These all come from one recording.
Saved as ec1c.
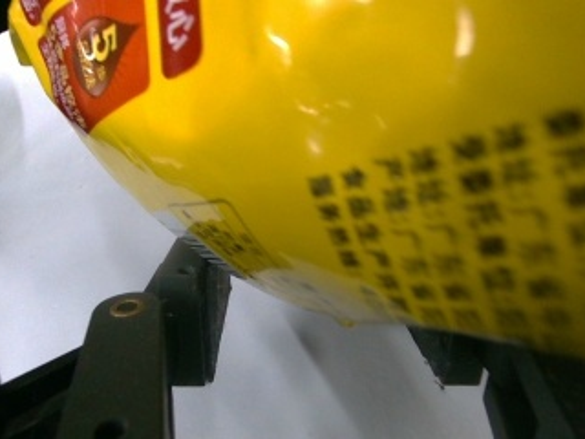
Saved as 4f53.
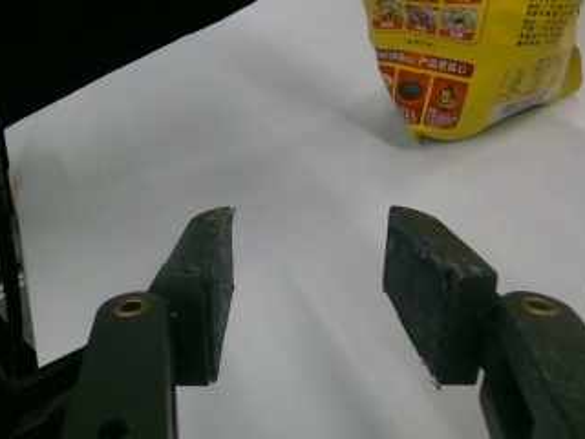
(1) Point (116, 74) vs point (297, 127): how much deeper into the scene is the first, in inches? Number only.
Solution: 3.6
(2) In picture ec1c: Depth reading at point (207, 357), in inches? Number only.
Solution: 3.0
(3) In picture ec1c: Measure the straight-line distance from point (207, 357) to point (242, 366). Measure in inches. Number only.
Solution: 2.0
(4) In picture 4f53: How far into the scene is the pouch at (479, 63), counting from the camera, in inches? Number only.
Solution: 7.0
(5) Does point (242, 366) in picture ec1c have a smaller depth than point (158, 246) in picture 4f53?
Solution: Yep
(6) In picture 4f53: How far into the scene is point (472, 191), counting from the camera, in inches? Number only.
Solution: 7.9
